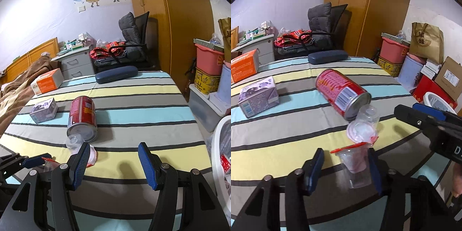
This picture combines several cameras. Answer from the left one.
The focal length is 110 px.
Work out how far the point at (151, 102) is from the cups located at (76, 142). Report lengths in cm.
Straight line: 18.2 cm.
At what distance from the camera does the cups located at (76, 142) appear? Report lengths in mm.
It's about 138 mm away.
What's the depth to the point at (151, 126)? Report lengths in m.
Looks like 0.189 m.
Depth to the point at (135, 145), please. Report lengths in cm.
Looks like 16.6 cm.
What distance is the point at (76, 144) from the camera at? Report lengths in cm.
The point at (76, 144) sits about 13.6 cm away.
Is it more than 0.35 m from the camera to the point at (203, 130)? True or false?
true
